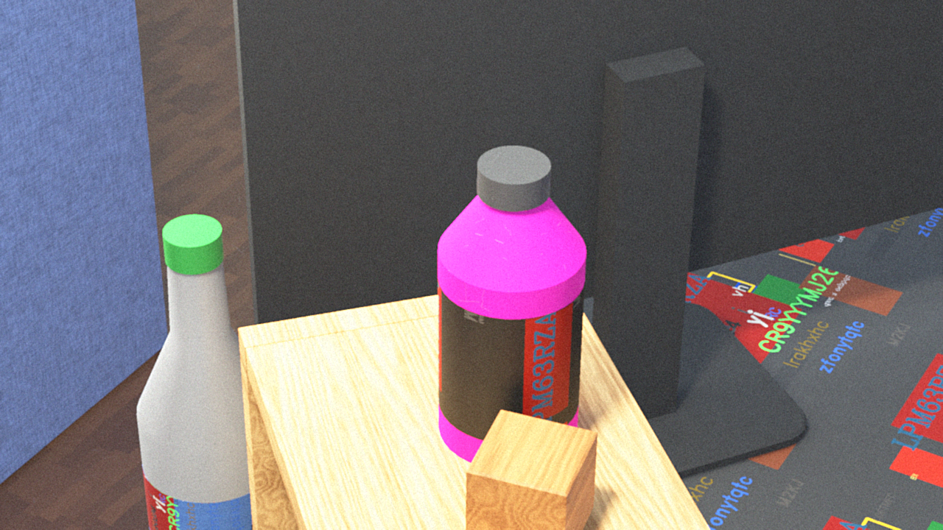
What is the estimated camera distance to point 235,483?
1072 mm

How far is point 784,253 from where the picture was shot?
5.055 feet

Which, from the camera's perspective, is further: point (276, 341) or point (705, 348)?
point (705, 348)

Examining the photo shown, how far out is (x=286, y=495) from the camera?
0.99m

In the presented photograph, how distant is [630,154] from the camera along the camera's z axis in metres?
1.22

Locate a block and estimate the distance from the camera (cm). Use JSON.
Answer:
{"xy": [531, 476], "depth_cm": 79.7}

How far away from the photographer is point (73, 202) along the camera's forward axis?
254.3cm

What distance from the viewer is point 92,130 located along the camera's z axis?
99.75 inches

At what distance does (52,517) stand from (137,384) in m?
0.28

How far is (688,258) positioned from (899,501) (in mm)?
212

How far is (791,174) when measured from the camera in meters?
1.33

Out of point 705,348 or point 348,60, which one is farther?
point 705,348

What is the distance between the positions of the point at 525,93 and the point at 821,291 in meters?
0.40

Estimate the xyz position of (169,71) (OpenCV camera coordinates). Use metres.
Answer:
(-0.530, -0.339, 3.493)

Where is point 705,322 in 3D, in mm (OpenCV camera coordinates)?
(170, 42, 1449)

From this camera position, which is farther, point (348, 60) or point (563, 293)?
point (348, 60)

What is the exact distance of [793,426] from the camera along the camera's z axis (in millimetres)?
1352

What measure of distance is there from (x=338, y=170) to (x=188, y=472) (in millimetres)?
212
